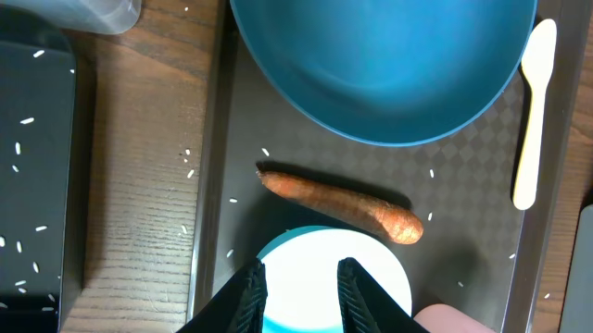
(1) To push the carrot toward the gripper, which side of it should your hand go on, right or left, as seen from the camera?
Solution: right
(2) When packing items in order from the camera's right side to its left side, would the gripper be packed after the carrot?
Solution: yes
